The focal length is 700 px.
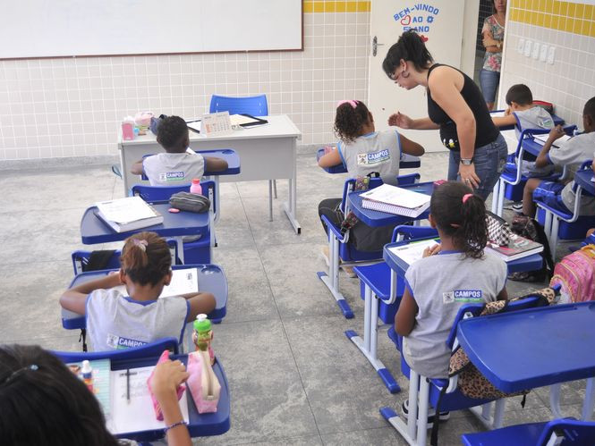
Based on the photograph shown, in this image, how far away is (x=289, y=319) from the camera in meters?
4.19

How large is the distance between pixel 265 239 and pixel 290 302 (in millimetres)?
1105

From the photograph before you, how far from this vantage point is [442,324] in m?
2.62

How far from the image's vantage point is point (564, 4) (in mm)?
5616

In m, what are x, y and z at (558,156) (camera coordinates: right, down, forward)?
(1.73, -0.44, 4.64)

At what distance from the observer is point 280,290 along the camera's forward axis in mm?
4558

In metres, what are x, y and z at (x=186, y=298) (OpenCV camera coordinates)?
(-0.42, 0.28, 2.61)

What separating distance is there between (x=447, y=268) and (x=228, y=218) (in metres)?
3.48

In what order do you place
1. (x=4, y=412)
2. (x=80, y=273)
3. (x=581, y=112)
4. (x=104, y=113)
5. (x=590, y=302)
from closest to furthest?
(x=4, y=412)
(x=590, y=302)
(x=80, y=273)
(x=581, y=112)
(x=104, y=113)

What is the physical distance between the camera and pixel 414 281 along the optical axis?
2596 millimetres

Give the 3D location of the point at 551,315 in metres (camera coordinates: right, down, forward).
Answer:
(0.86, 0.32, 2.38)

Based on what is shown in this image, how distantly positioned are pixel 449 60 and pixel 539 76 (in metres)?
1.68

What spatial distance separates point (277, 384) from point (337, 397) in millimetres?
319

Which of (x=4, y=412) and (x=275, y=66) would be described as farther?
(x=275, y=66)

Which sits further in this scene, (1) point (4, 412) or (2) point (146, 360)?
(2) point (146, 360)

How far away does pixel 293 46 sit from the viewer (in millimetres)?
7379

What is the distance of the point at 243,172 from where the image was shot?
17.9 ft

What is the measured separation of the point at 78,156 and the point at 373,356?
484 centimetres

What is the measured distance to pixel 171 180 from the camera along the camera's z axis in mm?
4259

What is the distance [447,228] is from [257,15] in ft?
16.9

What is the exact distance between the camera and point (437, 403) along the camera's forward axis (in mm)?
2665

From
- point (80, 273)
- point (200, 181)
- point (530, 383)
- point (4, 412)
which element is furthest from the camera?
point (200, 181)
